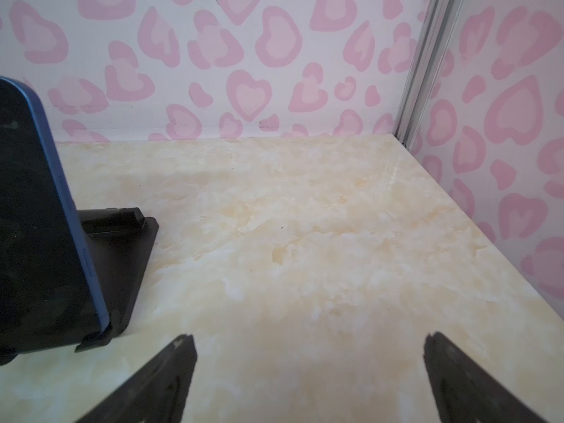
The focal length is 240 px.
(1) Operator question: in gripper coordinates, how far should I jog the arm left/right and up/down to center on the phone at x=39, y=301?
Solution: Left by 0.160 metres / down by 0.021 metres.
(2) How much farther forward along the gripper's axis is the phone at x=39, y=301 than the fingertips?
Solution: Roughly 0.044 metres.
